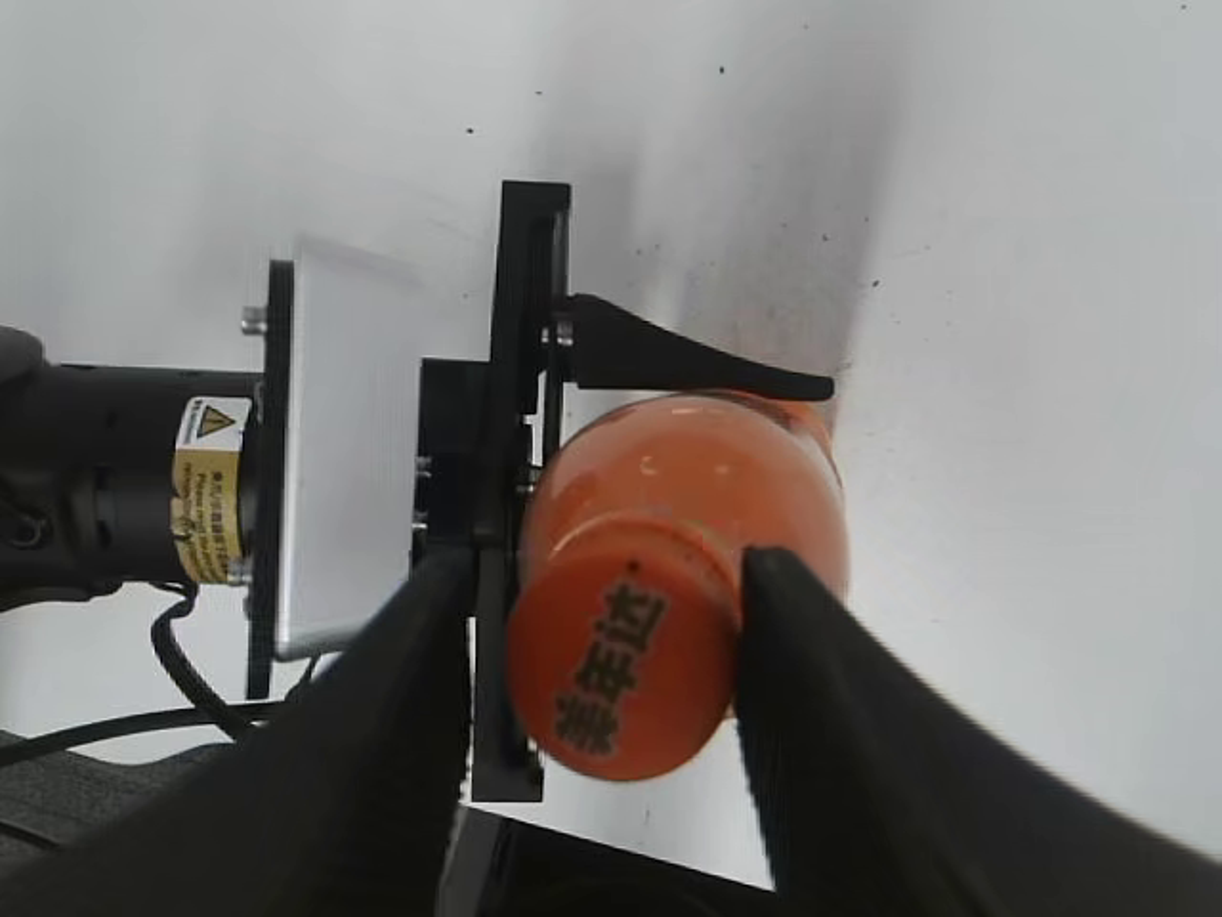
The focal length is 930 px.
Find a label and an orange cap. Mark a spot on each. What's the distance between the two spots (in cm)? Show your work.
Label: pixel (205, 526), depth ~ 21.9 cm
Orange cap: pixel (625, 621), depth ~ 11.3 cm
Offset in the image plane ~ 9.6 cm
Depth offset = 21.9 - 11.3 = 10.6 cm
Straight-line distance = sqrt(offset in the image plane**2 + depth offset**2) = sqrt(9.6**2 + 10.6**2) = 14.3 cm
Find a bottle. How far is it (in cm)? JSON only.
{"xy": [659, 587], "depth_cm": 11.3}
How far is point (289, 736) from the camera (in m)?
0.078
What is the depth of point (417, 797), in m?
0.092
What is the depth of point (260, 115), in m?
0.370
